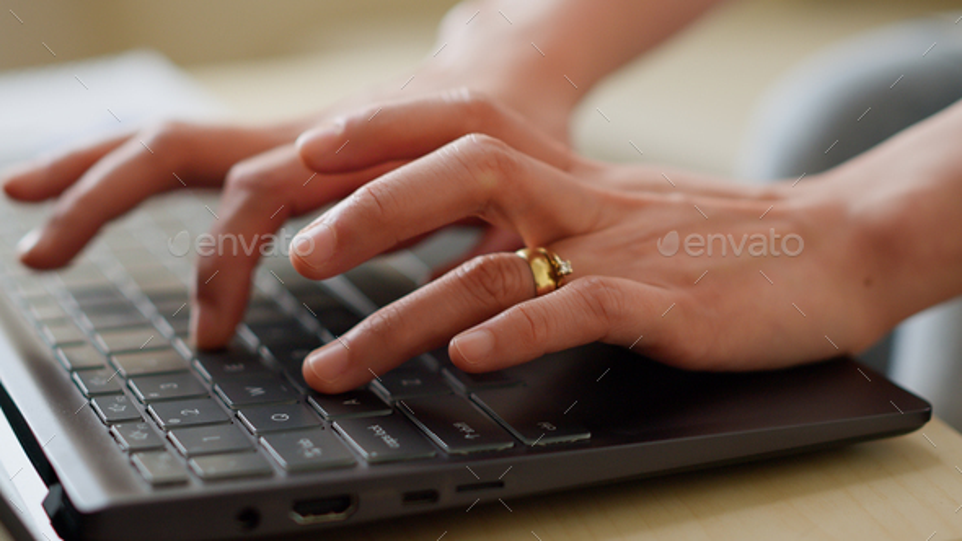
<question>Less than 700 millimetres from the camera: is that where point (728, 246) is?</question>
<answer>yes</answer>
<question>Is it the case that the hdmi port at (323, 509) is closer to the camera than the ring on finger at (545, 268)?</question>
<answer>yes</answer>
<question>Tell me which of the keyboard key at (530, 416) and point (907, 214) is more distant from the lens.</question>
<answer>point (907, 214)</answer>
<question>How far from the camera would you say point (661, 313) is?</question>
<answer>~313 millimetres</answer>
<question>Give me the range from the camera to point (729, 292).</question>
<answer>~330 millimetres</answer>
